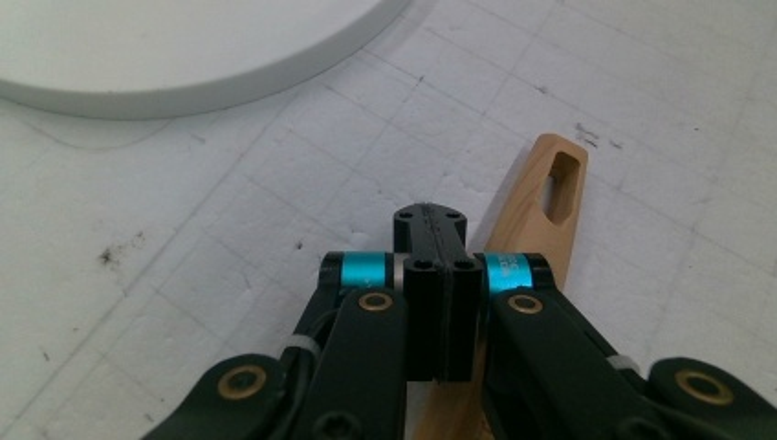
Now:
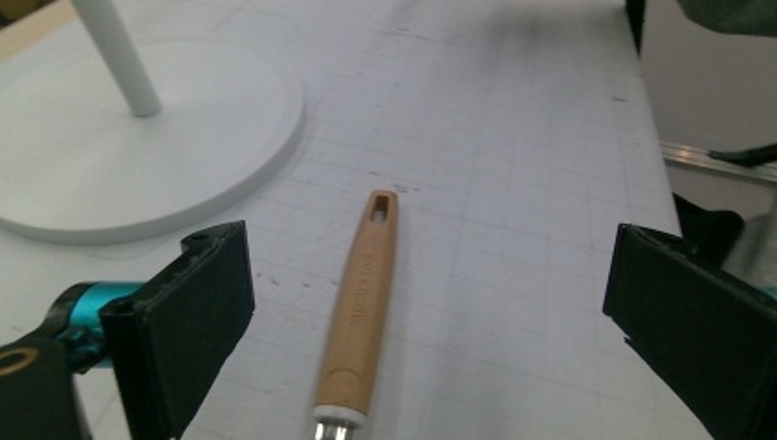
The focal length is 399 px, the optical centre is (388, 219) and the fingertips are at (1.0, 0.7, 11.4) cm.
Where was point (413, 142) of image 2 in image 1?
[628, 42]
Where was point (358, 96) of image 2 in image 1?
out of view
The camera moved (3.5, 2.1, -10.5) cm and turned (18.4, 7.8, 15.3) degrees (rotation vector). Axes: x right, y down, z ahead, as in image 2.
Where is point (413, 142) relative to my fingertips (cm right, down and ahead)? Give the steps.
In image 1: (628, 42)
Lens distortion: small
With the camera's turn undone = (628, 42) rotated by (-18.4, -7.8, -15.3) degrees = (511, 145)
Disparity in x = 511 − 413 = 98 px
Pixels from centre = 511 − 388 = 123 px
Depth = (focal length × move right − pixels from centre × move ahead) / disparity = (399 × 3.5 − 123 × (-10.5)) / 98 = (1396.5 − (-1291.5)) / 98 = 2688 / 98 = 27.4 cm
Right of the camera = (x − centre x) × depth / focal length = (413 − 388) × 27.4 / 399 = 1.7 cm
Down from the camera = (y − centre y) × depth / focal length = (142 − 219) × 27.4 / 399 = -5.3 cm
Offset = (right, down, depth) − fingertips = (1.7, -5.3, 27.4) − (1.0, 0.7, 11.4) = (0.7, -6.0, 16.0) cm
Between the fingers? no
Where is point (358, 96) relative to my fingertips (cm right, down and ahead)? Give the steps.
In image 1: out of view, so can't triangulate
Estimated depth ≈ 30.3 cm
Right of the camera = (x − centre x) × depth / focal length = (358 − 388) × 30.3 / 399 = -2.3 cm
Down from the camera = (y − centre y) × depth / focal length = (96 − 219) × 30.3 / 399 = -9.3 cm
Offset = (right, down, depth) − fingertips = (-2.3, -9.3, 30.3) − (1.0, 0.7, 11.4) = (-3.3, -10.0, 18.9) cm
Between the fingers? no
